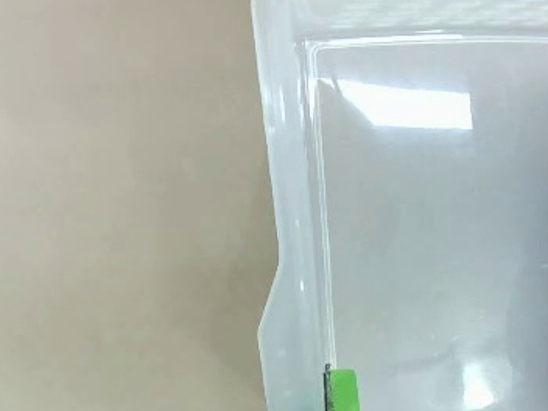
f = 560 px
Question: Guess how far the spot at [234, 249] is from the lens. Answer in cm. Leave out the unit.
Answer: 21.8

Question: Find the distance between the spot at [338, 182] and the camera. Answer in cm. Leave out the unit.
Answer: 19.3

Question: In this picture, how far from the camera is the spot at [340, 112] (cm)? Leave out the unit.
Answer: 18.5

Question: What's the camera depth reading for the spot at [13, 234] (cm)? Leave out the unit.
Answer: 22.5

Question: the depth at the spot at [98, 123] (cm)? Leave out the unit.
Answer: 20.9

